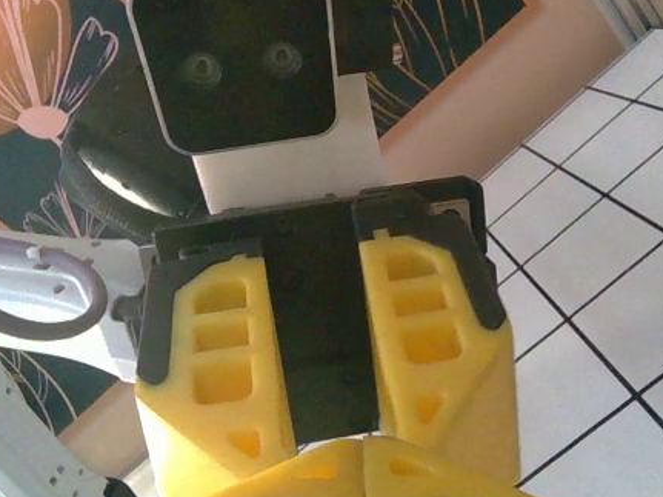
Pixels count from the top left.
* **pixel (568,93) observed depth (cm):** 76.7
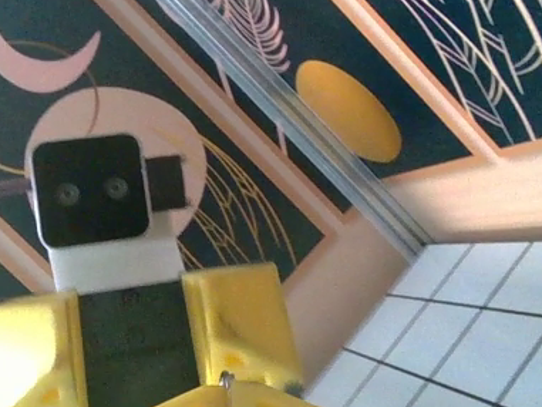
* **pixel (538,225) observed depth (cm):** 66.9
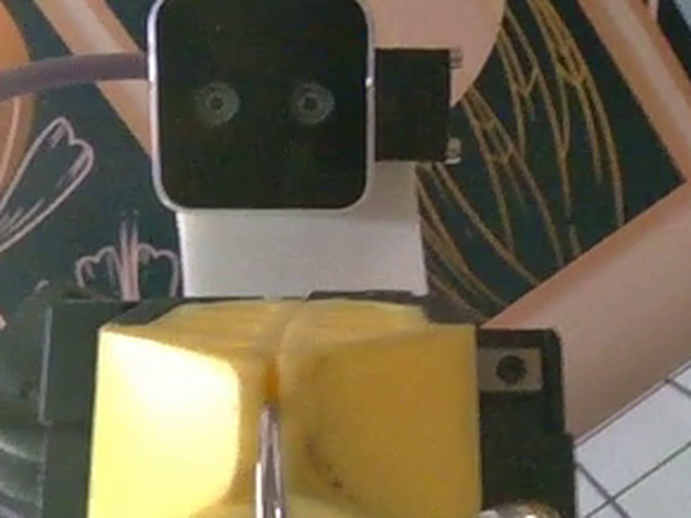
* **pixel (357,43) observed depth (cm):** 18.2
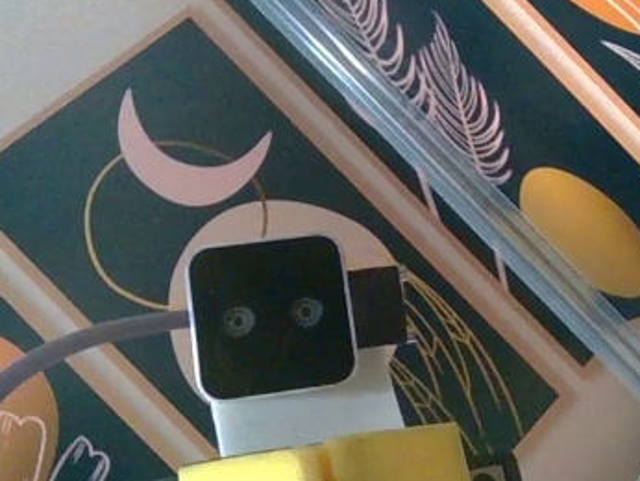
* **pixel (367,80) observed depth (cm):** 85.3
